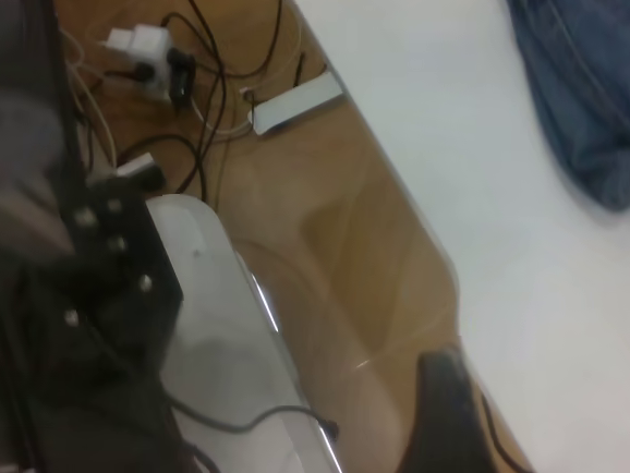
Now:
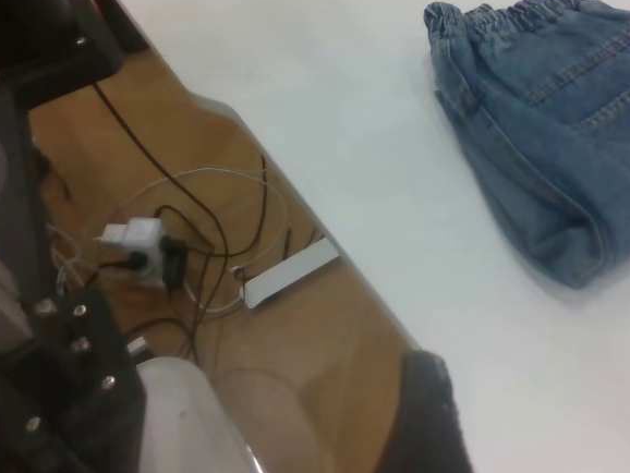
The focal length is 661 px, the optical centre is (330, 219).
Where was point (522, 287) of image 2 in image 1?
[556, 199]
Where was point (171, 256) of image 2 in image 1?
[179, 71]
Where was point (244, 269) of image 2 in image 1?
[254, 92]
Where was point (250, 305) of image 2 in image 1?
[258, 131]
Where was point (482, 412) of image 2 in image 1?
[498, 319]
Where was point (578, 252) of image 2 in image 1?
[622, 176]
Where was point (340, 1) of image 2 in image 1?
out of view
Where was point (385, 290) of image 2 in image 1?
[417, 188]
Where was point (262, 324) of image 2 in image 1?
[268, 151]
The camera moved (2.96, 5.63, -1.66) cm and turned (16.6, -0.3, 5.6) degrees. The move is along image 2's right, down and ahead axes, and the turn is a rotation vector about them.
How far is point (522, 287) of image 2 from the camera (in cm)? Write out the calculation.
Same point in image 1: (556, 199)
Lens distortion: small
Without the rotation = (556, 199) rotated by (-16.6, 0.3, -5.6) degrees = (573, 371)
Parallax in y = 371 - 287 = 84 px
Pixels from centre = 371 - 219 = 152 px
Depth = (focal length * move down - pixels from centre * move ahead) / parallax = (661 * 5.63 - 152 * (-1.66)) / 84 = (3721.43 - (-252.32)) / 84 = 3973.75 / 84 = 47.3 cm
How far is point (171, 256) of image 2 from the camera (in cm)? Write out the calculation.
Same point in image 1: (179, 71)
Lens distortion: small
Without the rotation = (179, 71) rotated by (-16.6, 0.3, -5.6) degrees = (181, 280)
Parallax in y = 280 - 256 = 24 px
Pixels from centre = 280 - 219 = 61 px
Depth = (focal length * move down - pixels from centre * move ahead) / parallax = (661 * 5.63 - 61 * (-1.66)) / 24 = (3721.43 - (-101.26)) / 24 = 3822.69 / 24 = 159.3 cm
